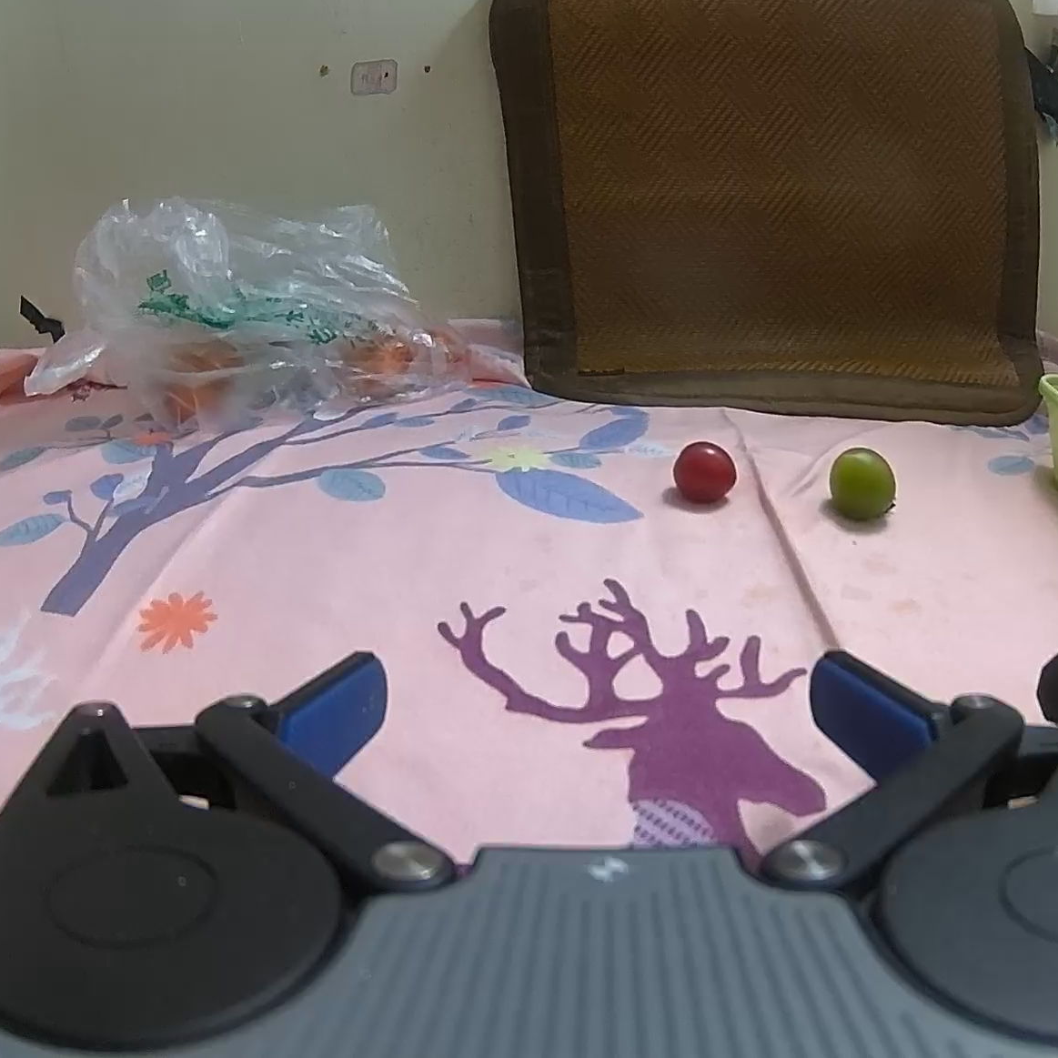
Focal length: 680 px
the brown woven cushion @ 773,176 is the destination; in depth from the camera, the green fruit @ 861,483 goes farther
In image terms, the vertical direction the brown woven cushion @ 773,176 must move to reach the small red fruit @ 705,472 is down.
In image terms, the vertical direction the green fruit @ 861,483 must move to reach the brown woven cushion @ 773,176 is up.
